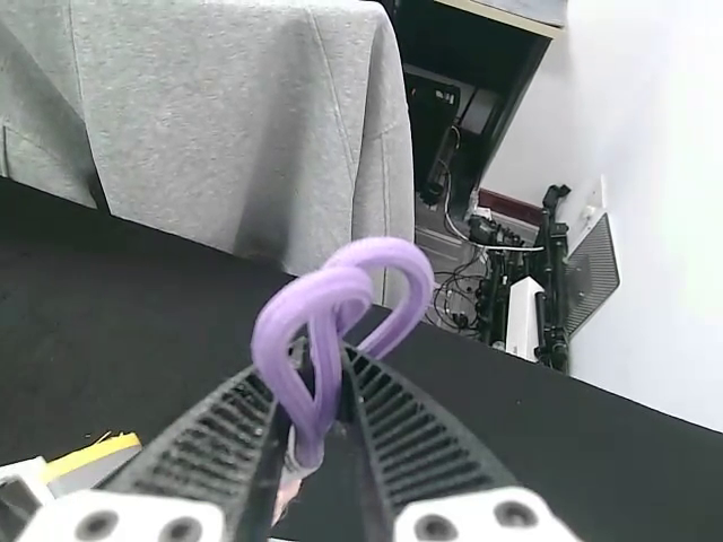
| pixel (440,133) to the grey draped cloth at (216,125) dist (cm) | 131.8 |
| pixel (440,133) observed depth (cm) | 173.0 |
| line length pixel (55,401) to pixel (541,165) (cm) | 171.0 |
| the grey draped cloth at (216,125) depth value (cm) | 52.2 |
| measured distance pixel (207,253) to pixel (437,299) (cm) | 110.3 |
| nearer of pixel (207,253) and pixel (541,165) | pixel (207,253) |
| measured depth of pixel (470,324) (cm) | 148.1 |
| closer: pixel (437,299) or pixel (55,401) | pixel (55,401) |
